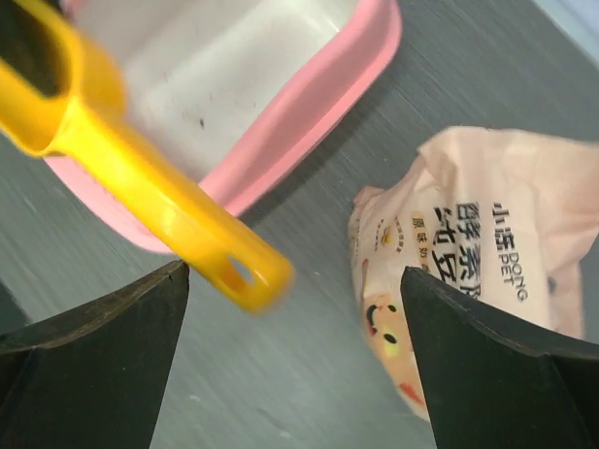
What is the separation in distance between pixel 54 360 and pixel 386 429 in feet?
1.366

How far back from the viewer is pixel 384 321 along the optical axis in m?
0.306

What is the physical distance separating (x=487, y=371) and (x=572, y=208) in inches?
9.73

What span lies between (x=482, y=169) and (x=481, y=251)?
0.055 metres

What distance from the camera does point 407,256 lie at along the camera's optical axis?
0.289 m

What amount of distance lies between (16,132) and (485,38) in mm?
486

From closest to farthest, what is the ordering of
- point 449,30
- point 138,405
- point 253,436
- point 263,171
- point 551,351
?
1. point 551,351
2. point 138,405
3. point 263,171
4. point 253,436
5. point 449,30

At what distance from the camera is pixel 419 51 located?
0.454 meters

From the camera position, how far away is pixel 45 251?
1.452 ft

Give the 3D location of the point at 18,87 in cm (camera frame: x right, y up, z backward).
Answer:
(-14.4, 7.0, -19.3)

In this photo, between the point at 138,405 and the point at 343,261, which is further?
the point at 343,261

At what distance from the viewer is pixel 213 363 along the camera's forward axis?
0.422 m

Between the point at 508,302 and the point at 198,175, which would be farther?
the point at 198,175

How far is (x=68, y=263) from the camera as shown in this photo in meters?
0.440

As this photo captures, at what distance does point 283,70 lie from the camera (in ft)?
1.495

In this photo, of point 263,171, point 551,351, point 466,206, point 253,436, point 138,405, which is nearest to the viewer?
point 551,351

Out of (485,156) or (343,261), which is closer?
(485,156)

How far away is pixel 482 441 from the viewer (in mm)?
85

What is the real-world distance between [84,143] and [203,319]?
31.0cm

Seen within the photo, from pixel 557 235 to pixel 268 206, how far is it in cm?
28.0

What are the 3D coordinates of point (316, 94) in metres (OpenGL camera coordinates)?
(0.014, 0.111, -0.324)

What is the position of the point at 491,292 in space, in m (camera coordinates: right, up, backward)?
(0.127, -0.045, -0.249)

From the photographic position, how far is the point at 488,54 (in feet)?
1.478
